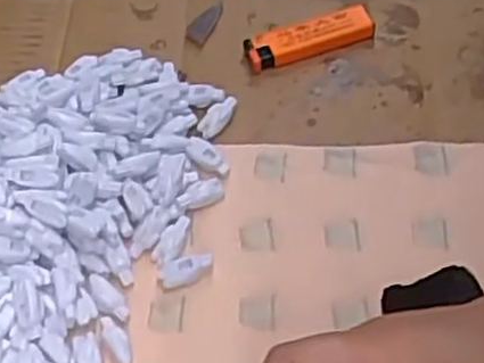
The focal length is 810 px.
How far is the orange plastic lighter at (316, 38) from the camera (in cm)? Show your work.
Edge pixels: (245, 57), (372, 19)
Physical span ≈ 8.3 cm
Span in the image = √((372 − 245)² + (57 − 19)²) = 133 px
Depth = focal length × physical span / span in the image = 810 × 8.3 / 133 = 50.5 cm
